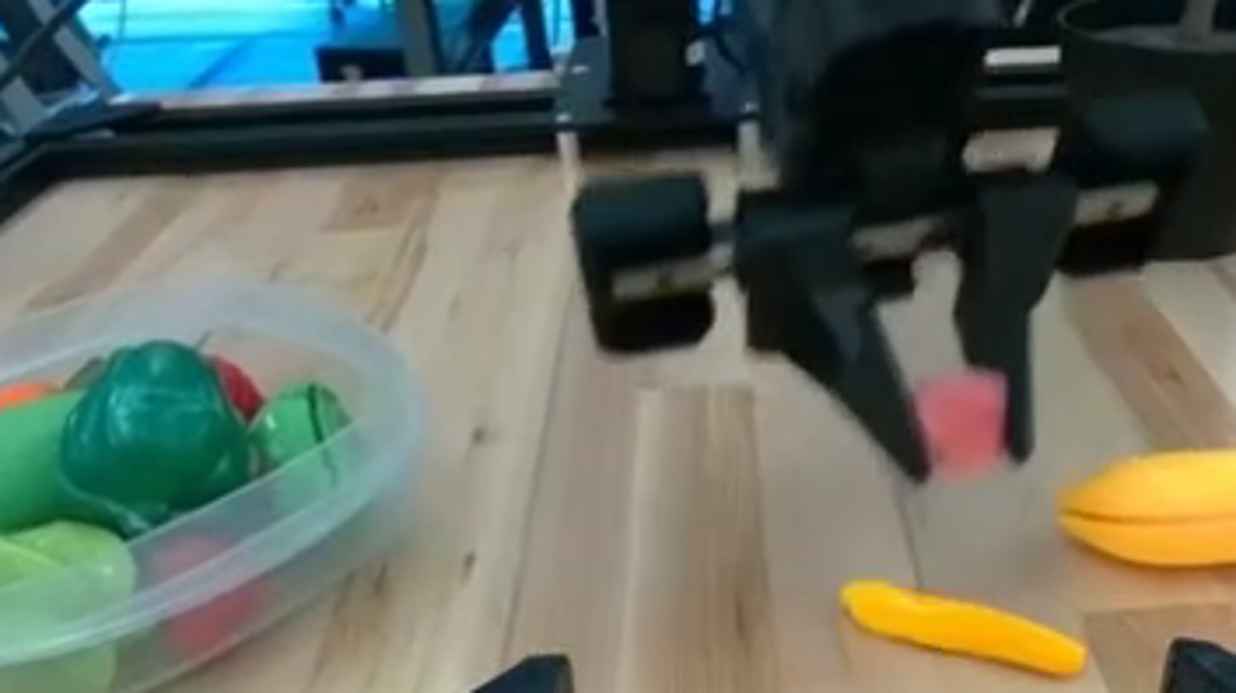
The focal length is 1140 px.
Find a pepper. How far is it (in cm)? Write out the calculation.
Location: (159, 453)
Endpoints: (106, 365), (180, 512)
Apparent span = √((180 - 106)² + (512 - 365)²) = 165 px
Real span ≈ 4.6 cm
Distance from the camera = focal length · real span / apparent span = 1140 · 4.6 / 165 = 31.8 cm
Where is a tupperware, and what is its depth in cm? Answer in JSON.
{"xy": [40, 652], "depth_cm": 27.3}
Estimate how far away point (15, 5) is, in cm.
232.0
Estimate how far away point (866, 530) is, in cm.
36.6
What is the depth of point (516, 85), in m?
0.767
